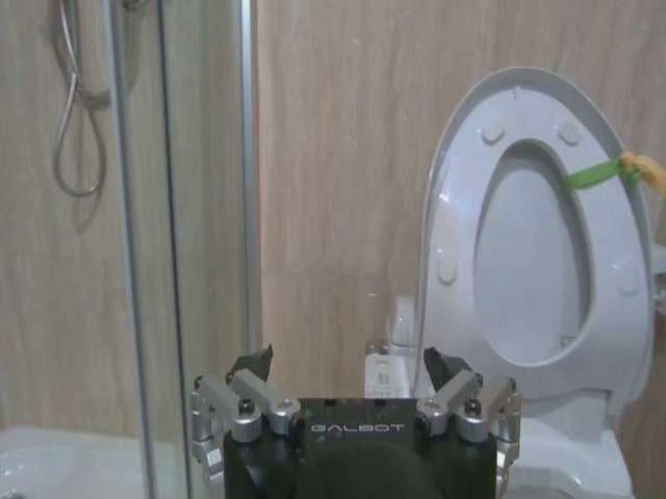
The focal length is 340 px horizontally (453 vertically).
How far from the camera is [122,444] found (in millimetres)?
1081

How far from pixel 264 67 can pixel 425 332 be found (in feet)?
2.12

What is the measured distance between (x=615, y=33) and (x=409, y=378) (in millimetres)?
801

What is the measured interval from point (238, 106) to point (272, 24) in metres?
0.18

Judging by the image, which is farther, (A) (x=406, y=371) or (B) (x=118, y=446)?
(B) (x=118, y=446)

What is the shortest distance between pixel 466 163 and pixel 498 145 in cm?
6.2

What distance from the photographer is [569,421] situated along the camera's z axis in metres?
0.61

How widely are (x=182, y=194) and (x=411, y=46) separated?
0.60 m

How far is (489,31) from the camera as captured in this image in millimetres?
822

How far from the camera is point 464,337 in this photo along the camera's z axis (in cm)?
58.6

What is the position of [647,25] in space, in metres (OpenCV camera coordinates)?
(0.745, -0.411, 0.799)

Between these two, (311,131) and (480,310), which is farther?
(311,131)

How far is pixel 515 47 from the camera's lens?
0.82 metres

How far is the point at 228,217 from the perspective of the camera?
0.86 metres

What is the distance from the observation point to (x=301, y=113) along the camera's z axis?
34.93 inches

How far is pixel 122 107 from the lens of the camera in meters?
0.59

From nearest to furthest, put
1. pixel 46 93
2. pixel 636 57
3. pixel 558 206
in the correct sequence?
pixel 558 206 → pixel 636 57 → pixel 46 93

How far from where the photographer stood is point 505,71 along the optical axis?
618 millimetres

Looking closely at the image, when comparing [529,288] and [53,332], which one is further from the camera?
[53,332]

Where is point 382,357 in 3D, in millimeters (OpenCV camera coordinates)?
(104, 171, 749)

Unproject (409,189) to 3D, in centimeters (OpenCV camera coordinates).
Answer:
(19.7, -13.1, 90.1)

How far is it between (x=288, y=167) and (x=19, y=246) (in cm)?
83.1

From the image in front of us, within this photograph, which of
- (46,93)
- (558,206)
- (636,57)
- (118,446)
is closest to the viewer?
(558,206)
